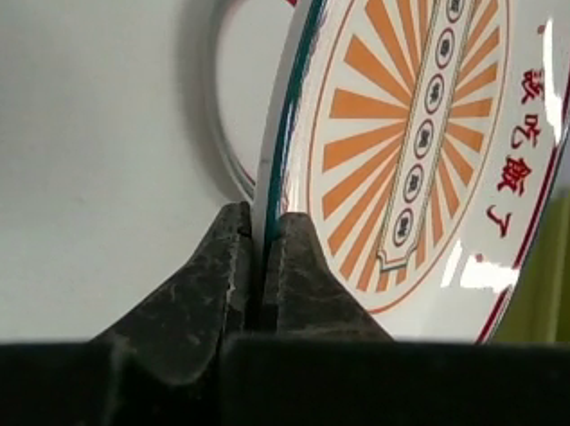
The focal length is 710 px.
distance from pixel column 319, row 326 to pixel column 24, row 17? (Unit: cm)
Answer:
29.7
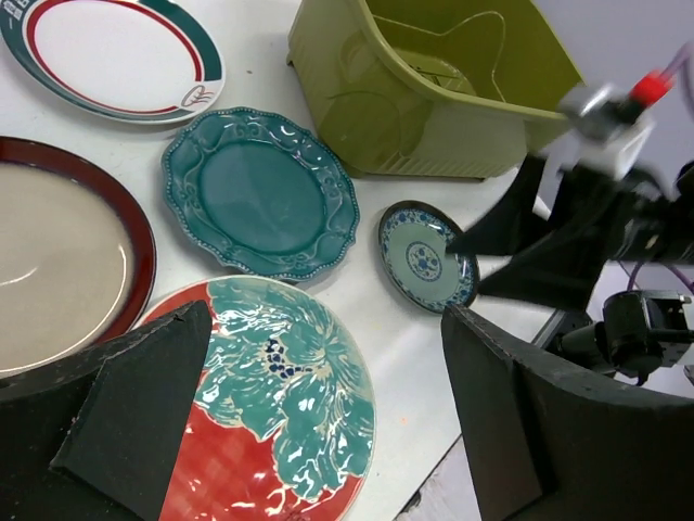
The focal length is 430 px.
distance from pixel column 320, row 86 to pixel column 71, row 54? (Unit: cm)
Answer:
25.0
